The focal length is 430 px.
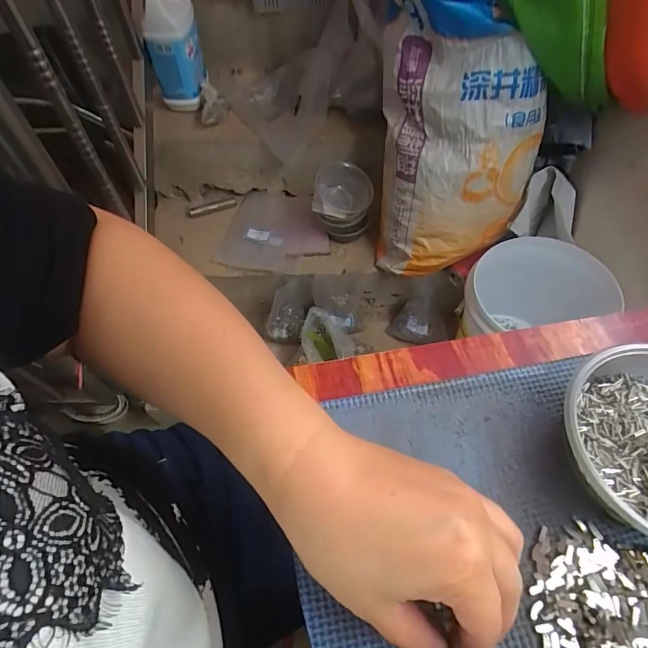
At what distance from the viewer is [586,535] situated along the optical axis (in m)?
0.250

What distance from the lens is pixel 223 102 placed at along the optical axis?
1069 millimetres

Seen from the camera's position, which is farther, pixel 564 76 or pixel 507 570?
pixel 564 76

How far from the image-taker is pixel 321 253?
104.1 centimetres

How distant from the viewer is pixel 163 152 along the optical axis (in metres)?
1.101

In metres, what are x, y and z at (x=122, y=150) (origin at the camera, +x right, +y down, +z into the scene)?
(-0.420, -0.361, 0.904)

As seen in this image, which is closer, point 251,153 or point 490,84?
point 490,84

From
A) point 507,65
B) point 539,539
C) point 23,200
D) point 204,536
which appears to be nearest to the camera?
point 23,200

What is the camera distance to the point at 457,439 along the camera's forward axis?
0.284m

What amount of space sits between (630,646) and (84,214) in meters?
0.382

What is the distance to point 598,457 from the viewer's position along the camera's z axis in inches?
9.79

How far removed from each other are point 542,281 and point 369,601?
0.798 m

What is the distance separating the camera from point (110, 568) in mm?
184

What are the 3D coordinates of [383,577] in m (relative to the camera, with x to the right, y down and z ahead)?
(0.024, 0.102, 0.175)

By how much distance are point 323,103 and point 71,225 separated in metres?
0.904

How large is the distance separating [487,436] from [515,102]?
66.0 centimetres

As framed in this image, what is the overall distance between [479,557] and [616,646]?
0.404 feet

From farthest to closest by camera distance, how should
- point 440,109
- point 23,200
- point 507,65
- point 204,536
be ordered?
point 440,109
point 507,65
point 204,536
point 23,200

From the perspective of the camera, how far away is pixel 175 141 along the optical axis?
109.0cm

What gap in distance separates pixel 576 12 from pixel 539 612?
0.722 m

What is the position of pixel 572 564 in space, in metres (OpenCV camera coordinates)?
(0.137, 0.133, 0.239)

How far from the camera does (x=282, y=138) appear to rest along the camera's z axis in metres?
1.078
